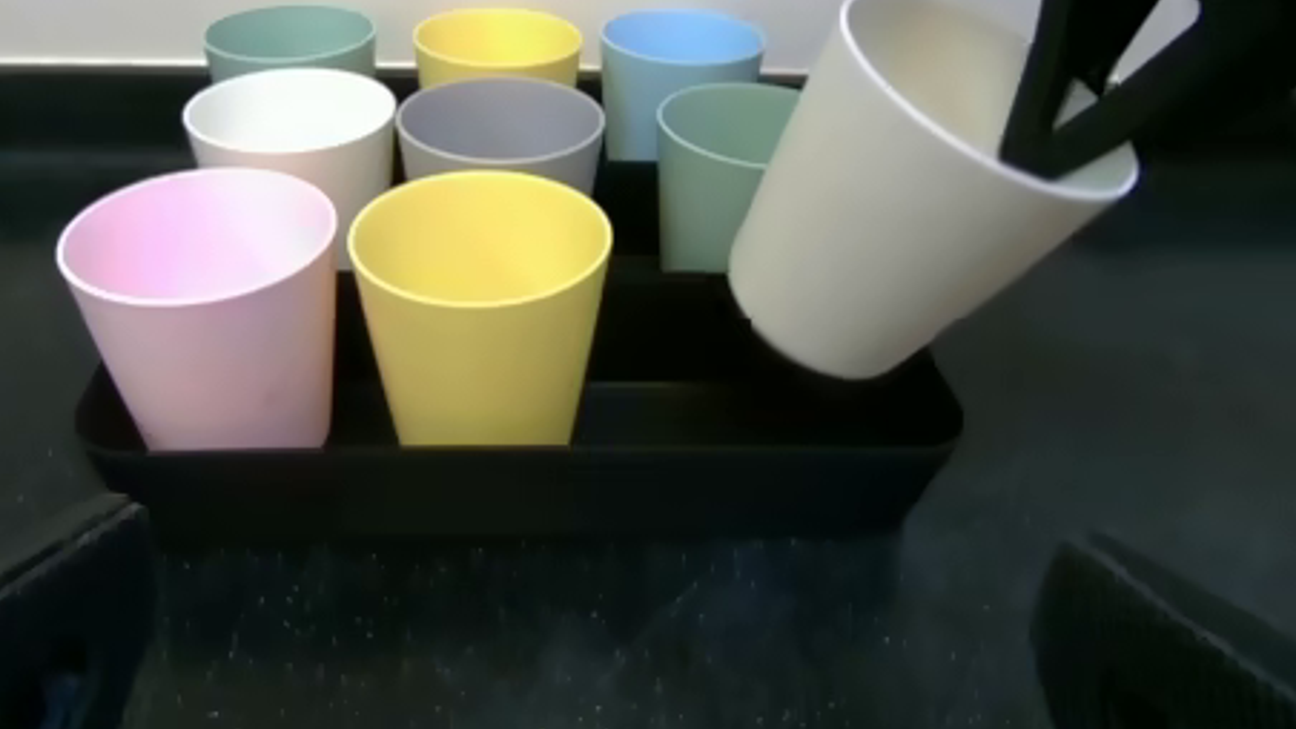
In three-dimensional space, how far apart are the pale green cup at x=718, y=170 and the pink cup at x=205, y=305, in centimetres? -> 17.0 centimetres
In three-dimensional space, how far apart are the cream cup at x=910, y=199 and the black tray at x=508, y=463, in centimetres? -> 12.6 centimetres
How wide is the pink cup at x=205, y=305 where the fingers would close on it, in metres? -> 0.064 metres
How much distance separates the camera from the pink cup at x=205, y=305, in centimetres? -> 22.7 centimetres
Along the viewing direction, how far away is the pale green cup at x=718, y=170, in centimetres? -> 31.2 centimetres
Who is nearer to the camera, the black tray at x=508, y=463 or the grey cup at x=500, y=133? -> The black tray
